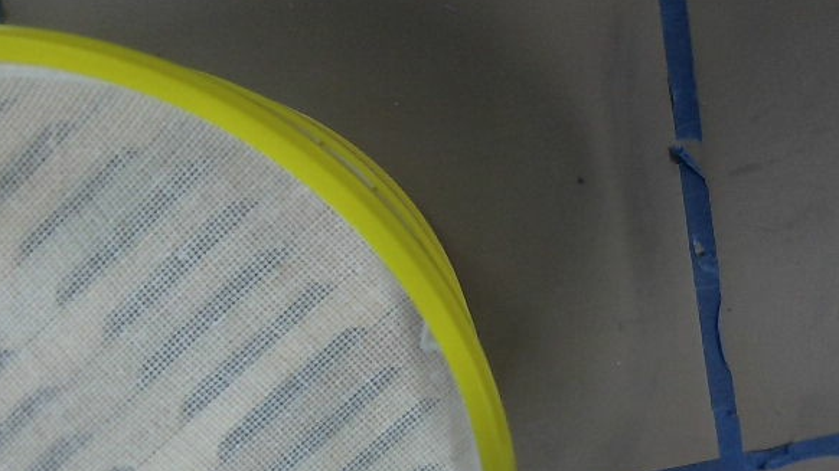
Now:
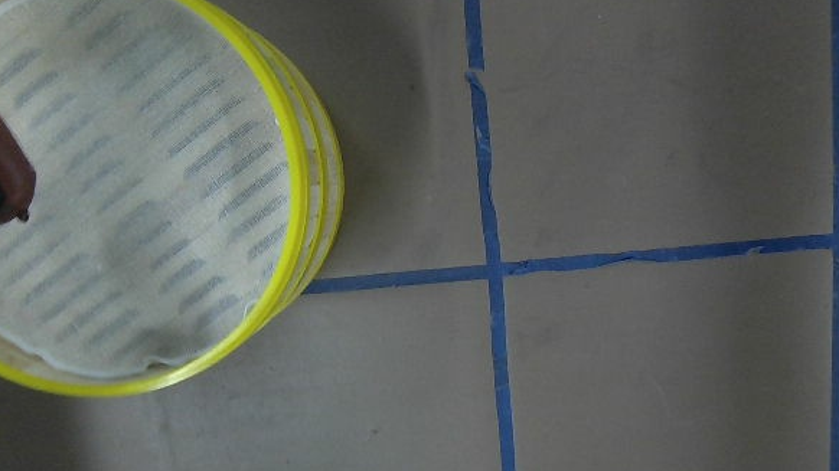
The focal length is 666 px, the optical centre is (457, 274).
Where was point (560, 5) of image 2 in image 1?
[825, 17]
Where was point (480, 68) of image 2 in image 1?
[695, 137]
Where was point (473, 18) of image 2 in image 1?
[679, 52]
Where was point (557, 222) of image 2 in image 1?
[832, 378]
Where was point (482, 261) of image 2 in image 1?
[712, 454]
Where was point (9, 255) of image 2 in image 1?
out of view
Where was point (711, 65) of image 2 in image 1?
out of view
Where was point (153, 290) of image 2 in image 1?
out of view
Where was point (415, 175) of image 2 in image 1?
[594, 327]
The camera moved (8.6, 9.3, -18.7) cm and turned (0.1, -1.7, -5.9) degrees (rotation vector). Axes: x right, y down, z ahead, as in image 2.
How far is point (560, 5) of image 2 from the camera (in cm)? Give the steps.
Same point in image 1: (825, 17)
Lens distortion: small
Without the rotation = (825, 17) rotated by (-0.1, 1.7, 5.9) degrees = (876, 55)
Disparity in x = 876 − 560 = 316 px
Pixels from centre = 876 − 457 = 419 px
Depth = (focal length × move right − pixels from centre × move ahead) / disparity = (666 × 8.6 − 419 × (-18.7)) / 316 = (5727.6 − (-7835.3)) / 316 = 13562.9 / 316 = 42.9 cm
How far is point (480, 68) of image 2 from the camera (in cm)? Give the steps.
Same point in image 1: (695, 137)
Lens distortion: small
Without the rotation = (695, 137) rotated by (-0.1, 1.7, 5.9) degrees = (730, 163)
Disparity in x = 730 − 480 = 250 px
Pixels from centre = 730 − 457 = 273 px
Depth = (focal length × move right − pixels from centre × move ahead) / disparity = (666 × 8.6 − 273 × (-18.7)) / 250 = (5727.6 − (-5105.1)) / 250 = 10832.7 / 250 = 43.3 cm
